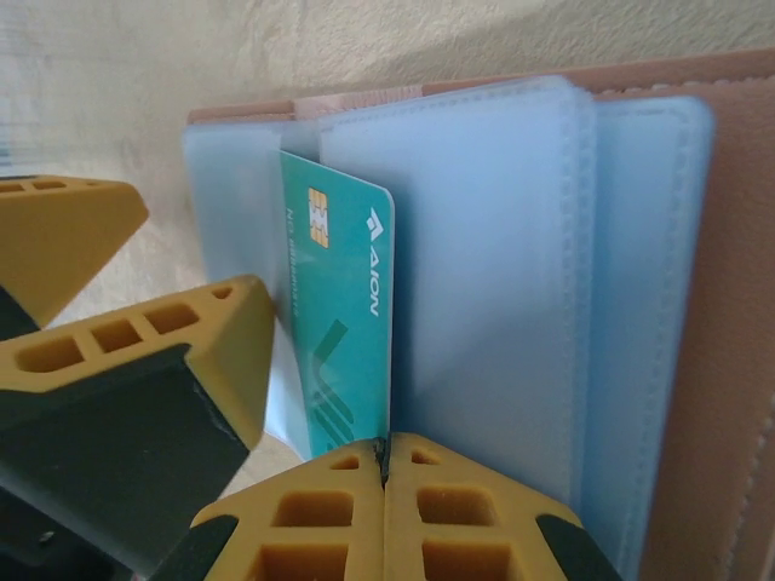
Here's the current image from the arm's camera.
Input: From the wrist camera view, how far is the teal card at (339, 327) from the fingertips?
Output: The teal card at (339, 327) is 2.8 centimeters away.
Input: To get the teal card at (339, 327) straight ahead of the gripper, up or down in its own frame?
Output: You'd move up.
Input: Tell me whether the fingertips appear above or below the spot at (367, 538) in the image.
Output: The fingertips appear above the spot at (367, 538) in the image.
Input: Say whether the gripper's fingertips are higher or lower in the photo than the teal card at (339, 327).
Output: In the photo, the gripper's fingertips appear lower than the teal card at (339, 327).
